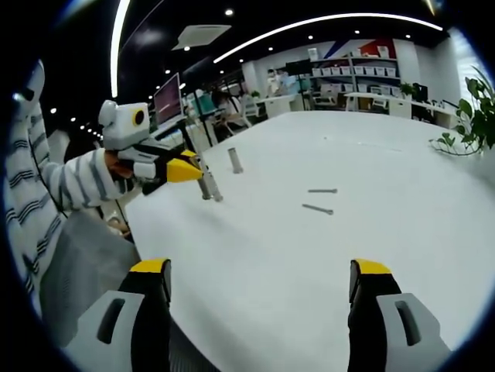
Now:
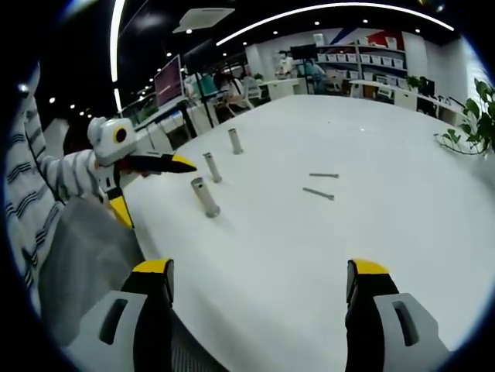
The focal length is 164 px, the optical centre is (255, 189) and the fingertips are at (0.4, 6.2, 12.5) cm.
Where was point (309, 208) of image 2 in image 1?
[309, 223]
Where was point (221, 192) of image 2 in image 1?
[222, 211]
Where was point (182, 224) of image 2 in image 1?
[184, 240]
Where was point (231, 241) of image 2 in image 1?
[233, 256]
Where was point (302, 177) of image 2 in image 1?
[301, 193]
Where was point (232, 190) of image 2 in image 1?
[233, 208]
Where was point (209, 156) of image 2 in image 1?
[210, 175]
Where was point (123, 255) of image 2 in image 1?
[124, 270]
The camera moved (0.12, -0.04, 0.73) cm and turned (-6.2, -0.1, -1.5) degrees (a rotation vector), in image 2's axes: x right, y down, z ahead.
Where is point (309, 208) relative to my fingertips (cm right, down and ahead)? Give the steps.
Same point in image 1: (309, 223)
Lens distortion: small
With the camera's turn undone = (309, 223) rotated by (6.2, 0.1, 1.5) degrees = (308, 206)
Parallax in y = 206 - 208 = -2 px, too small to triangulate
Estimated depth: about 22.2 cm
Right of the camera: about 7.6 cm
Down from the camera: about 2.7 cm
Offset = (right, down, depth) - fingertips = (7.6, 2.7, 22.2) - (0.4, 6.2, 12.5) = (7.2, -3.5, 9.7) cm
Between the fingers? no
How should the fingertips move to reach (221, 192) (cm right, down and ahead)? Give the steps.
Same point in image 1: (222, 211)
Lens distortion: small
With the camera's turn undone = (222, 211) rotated by (6.2, 0.1, 1.5) degrees = (222, 192)
Parallax in x = 222 - 221 = 1 px, too small to triangulate
Estimated depth: about 29.9 cm
Right of the camera = (x - centre x) * depth / focal length = (221 - 255) * 29.9 / 164 = -6.2 cm
Down from the camera = (y - centre y) * depth / focal length = (192 - 189) * 29.9 / 164 = 0.5 cm
Offset = (right, down, depth) - fingertips = (-6.2, 0.5, 29.9) - (0.4, 6.2, 12.5) = (-6.6, -5.7, 17.4) cm
Between the fingers? no
